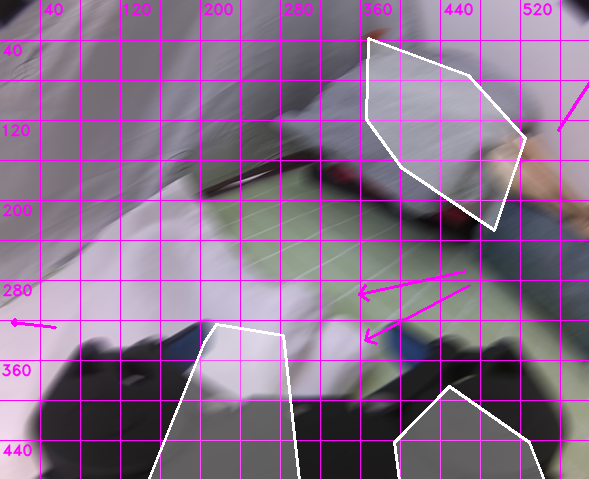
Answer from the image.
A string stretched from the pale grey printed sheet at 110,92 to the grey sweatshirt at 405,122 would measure 14 inches.
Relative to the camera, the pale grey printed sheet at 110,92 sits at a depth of 10 inches.
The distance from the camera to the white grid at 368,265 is 11 inches.
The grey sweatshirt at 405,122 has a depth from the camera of 9 inches.
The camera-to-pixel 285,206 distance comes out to 15 inches.
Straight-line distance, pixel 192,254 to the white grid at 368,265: 7 inches.
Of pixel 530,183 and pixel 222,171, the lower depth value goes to pixel 530,183.
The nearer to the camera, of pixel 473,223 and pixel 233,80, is pixel 473,223.
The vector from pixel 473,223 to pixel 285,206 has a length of 10 inches.
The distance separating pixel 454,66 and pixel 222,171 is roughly 15 inches.
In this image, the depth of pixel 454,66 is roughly 11 inches.
